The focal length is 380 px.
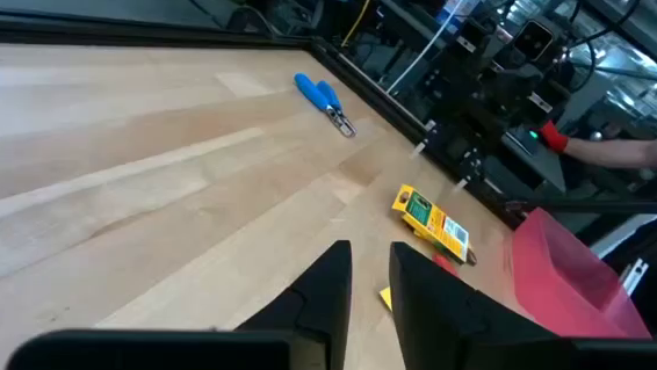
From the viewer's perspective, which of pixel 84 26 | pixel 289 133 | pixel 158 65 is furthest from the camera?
pixel 289 133

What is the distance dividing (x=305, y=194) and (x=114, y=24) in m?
0.271

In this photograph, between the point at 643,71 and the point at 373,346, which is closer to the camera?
the point at 373,346

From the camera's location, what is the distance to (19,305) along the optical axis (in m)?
0.185

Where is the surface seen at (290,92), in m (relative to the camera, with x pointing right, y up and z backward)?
(-0.058, 0.143, -0.583)

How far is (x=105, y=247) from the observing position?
0.233m

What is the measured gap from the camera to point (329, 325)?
0.197 feet

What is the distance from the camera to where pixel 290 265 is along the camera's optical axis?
0.315 meters

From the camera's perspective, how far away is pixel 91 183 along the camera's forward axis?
10.23 inches

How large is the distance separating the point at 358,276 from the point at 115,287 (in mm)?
207

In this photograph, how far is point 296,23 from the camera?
3120 mm

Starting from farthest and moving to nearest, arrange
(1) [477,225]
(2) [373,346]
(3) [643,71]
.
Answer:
(3) [643,71]
(1) [477,225]
(2) [373,346]

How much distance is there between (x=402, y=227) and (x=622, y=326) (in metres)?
0.401

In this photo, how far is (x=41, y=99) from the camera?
0.288m

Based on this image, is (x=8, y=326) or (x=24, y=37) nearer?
(x=8, y=326)

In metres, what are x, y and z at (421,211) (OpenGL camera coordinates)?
(0.122, -0.035, -0.487)

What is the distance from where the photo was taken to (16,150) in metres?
0.245

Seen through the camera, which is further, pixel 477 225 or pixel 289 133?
pixel 477 225

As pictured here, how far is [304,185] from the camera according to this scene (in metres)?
0.419

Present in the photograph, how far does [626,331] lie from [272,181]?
57.5cm

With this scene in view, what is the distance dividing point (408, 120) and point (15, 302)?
72.4 cm

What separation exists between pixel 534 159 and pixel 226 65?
3.134ft

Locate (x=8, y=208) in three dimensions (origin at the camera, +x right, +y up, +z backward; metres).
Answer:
(-0.184, -0.013, -0.216)
